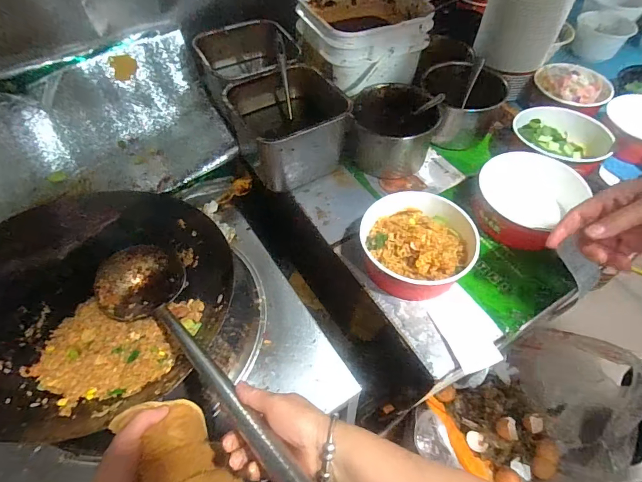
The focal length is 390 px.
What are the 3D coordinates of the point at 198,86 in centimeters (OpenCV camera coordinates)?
(-27.7, -35.0, 87.7)

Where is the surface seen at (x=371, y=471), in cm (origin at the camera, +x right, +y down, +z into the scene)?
(4.0, 18.2, 30.7)

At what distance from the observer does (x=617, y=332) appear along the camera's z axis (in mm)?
1540

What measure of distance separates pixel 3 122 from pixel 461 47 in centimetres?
93.3

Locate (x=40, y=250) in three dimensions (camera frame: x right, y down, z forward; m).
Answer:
(-0.449, 0.015, 0.621)

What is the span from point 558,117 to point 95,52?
0.90 metres

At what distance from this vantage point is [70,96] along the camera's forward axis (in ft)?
2.61

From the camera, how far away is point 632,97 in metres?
0.79

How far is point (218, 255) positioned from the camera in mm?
602

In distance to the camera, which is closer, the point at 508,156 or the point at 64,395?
the point at 64,395

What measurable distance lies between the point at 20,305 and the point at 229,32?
62.2cm

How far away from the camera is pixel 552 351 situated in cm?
79.0

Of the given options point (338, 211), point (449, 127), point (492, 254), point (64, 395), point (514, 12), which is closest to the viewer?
point (64, 395)

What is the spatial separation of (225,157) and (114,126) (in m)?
0.29

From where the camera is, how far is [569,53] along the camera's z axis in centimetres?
102.9

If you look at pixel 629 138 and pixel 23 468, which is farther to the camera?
pixel 629 138

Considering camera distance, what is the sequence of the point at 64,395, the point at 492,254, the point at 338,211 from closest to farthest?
the point at 64,395, the point at 492,254, the point at 338,211

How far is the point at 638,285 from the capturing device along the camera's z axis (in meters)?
1.51

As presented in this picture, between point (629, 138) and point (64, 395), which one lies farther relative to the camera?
point (629, 138)

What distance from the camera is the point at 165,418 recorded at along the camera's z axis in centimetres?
40.1

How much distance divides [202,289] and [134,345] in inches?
4.87

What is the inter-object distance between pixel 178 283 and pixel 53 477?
302mm

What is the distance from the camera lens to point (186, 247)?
0.66 meters
